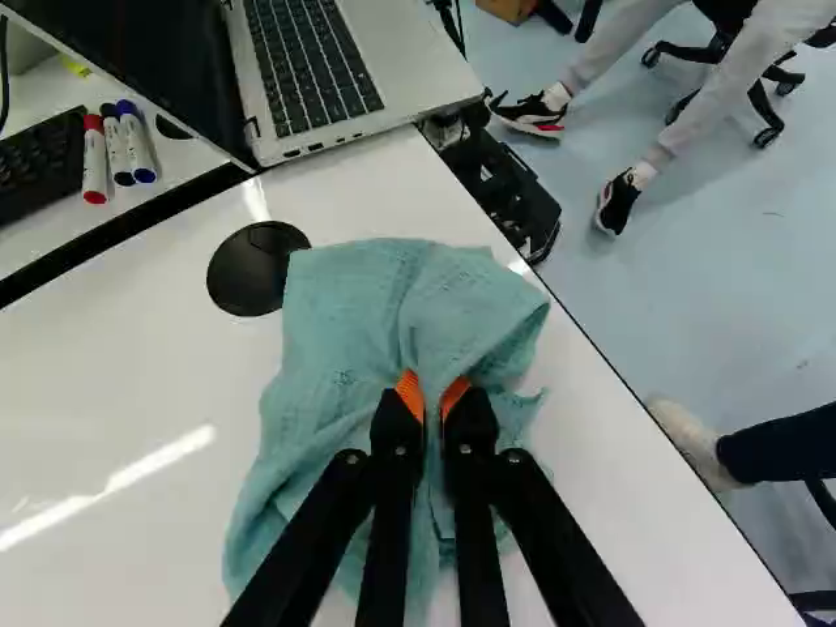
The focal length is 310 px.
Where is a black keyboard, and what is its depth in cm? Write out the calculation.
Pixel: (318, 81)
Edge pixels: (260, 69), (356, 45)
Apparent span = sqrt((356 - 260)^2 + (69 - 45)^2) = 99 px
True span: about 10.4 cm
Depth = focal length * true span / apparent span = 310 * 10.4 / 99 = 32.6 cm
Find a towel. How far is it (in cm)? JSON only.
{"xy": [375, 307], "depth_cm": 19.3}
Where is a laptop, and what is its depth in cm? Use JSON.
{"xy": [280, 81], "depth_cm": 31.3}
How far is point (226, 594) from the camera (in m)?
0.184
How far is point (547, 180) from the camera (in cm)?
127.3
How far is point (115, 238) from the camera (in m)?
0.283
